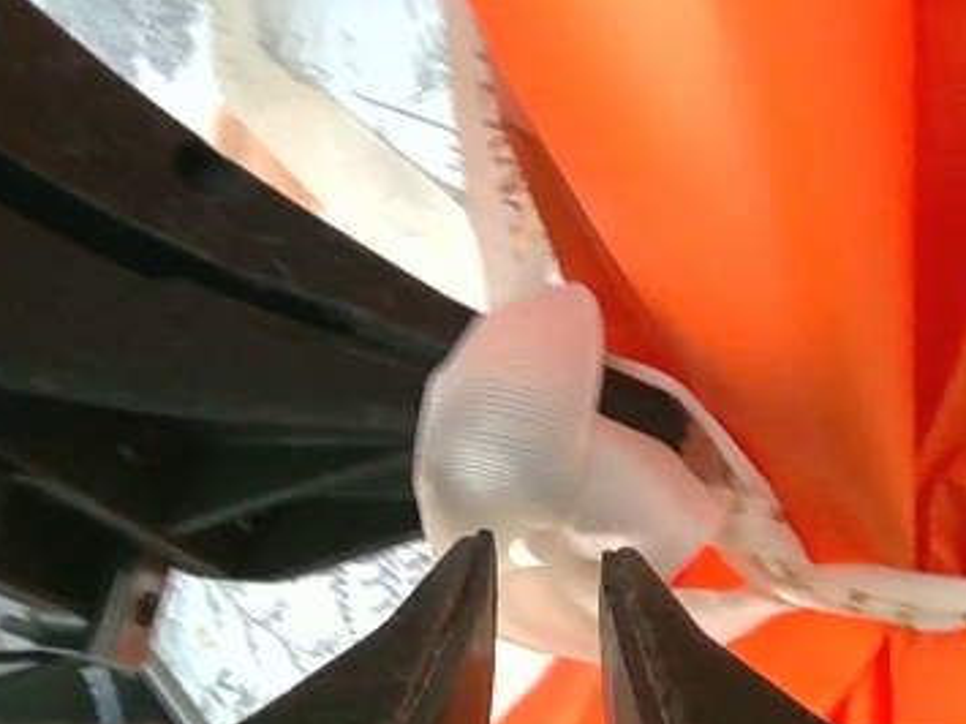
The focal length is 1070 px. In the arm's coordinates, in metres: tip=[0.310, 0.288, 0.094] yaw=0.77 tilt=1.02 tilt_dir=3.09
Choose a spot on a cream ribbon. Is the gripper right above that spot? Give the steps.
Cream ribbon: at (518, 458)
Spot straight below the gripper: (545, 566)
Offset right in the picture: about 0.000 m
Offset up in the picture: about 0.016 m
Picture right, in the arm's axes = (cos(yaw), sin(yaw)) = (cos(0.77), sin(0.77)) = (0.718, 0.696)
Picture up, in the arm's axes = (-sin(yaw), cos(yaw)) = (-0.696, 0.718)
Move = offset right * picture right + offset up * picture up = 0.000 * (0.718, 0.696) + 0.016 * (-0.696, 0.718) = (-0.011, 0.011) m
Target = tip + move = (0.310, 0.288) + (-0.011, 0.011) = (0.299, 0.299) m
Length of the move = sqrt((-0.011)^2 + 0.011^2) = 0.016 m
Lined up (within 0.02 m)? 0.016 < 0.02, so yes
